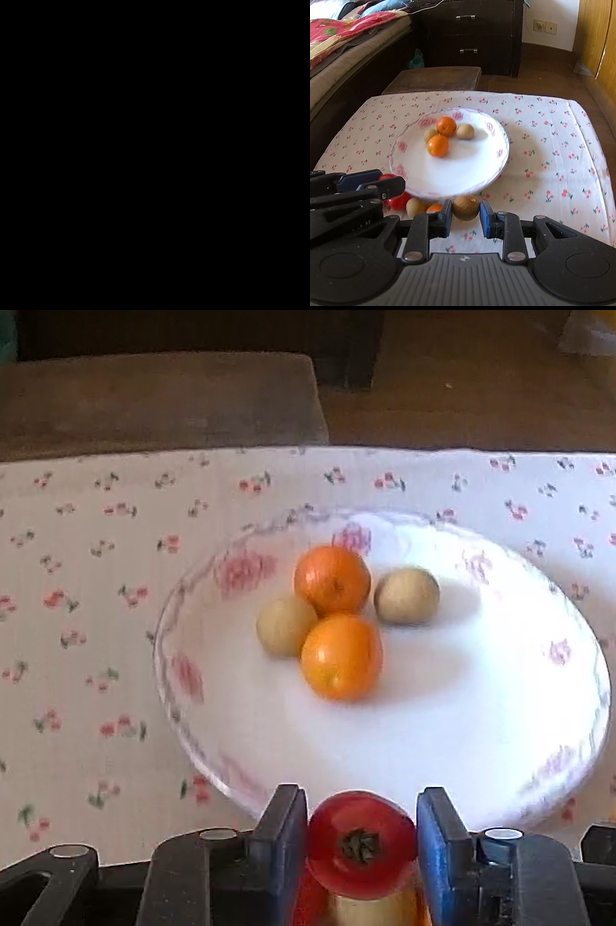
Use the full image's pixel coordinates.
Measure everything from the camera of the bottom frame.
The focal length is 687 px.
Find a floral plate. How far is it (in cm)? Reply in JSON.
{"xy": [555, 760], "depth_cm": 25.4}
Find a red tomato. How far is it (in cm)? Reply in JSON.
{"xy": [360, 844], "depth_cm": 13.7}
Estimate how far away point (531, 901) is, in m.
0.083
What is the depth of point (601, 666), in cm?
27.8
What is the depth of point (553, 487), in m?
0.432
